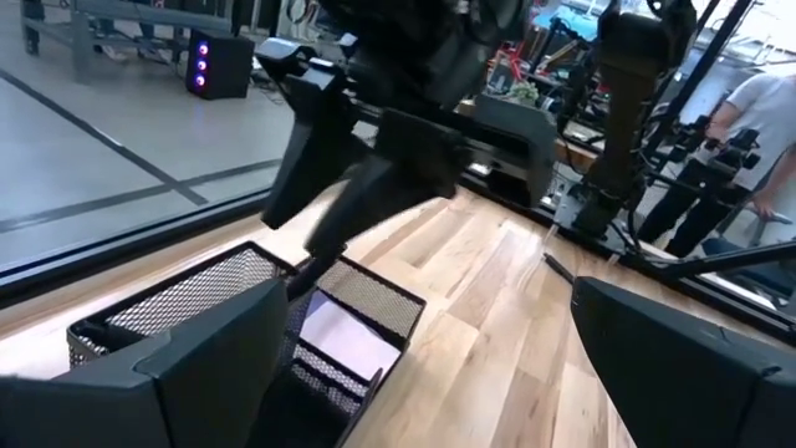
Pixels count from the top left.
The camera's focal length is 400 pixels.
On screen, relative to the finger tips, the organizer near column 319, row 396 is lower.
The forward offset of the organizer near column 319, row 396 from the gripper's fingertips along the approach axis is 11.5 cm.
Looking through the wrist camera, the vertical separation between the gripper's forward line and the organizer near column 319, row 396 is 14.1 cm down.
